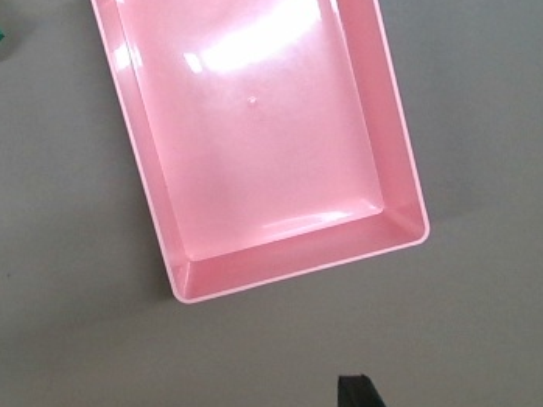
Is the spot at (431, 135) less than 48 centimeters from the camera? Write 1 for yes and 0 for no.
0
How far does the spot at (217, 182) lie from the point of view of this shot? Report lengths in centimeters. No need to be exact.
64 centimeters
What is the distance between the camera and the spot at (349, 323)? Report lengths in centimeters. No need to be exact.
68 centimeters
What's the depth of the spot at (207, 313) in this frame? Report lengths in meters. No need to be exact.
0.66 meters
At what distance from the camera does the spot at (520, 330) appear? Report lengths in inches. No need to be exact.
28 inches
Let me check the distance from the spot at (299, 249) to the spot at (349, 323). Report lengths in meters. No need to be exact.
0.12 meters
